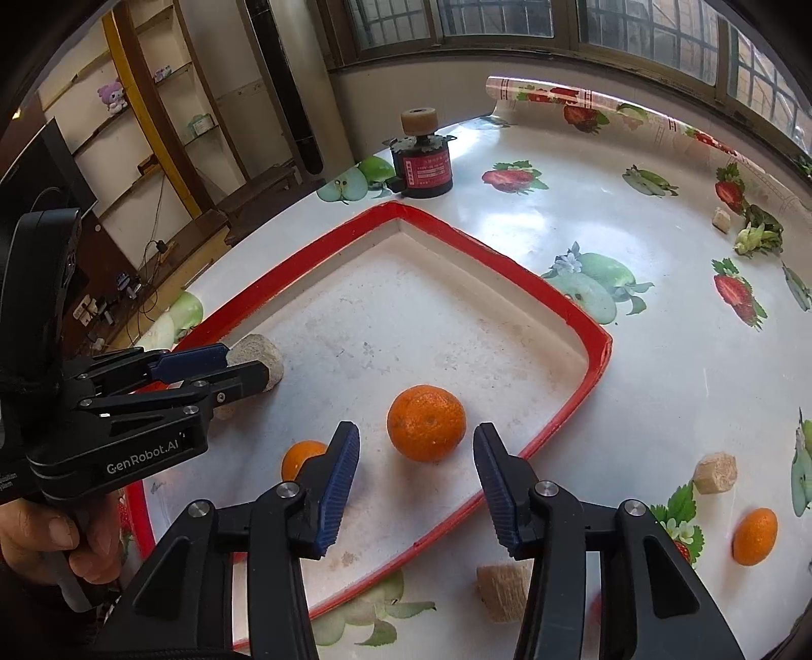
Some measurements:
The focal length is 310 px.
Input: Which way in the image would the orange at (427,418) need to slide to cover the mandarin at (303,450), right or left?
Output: left
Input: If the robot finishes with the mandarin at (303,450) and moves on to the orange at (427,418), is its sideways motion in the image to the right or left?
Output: right
